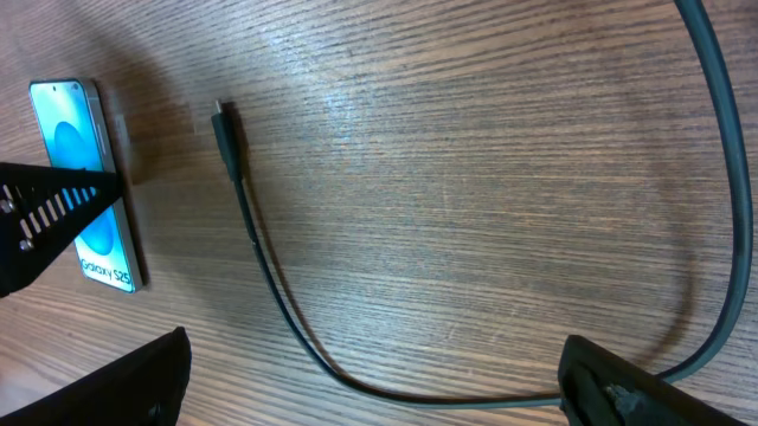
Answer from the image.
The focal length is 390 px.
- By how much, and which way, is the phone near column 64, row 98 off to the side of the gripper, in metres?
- 0.199 metres to the left
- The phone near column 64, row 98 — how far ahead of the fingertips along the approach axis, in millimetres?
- 177 millimetres
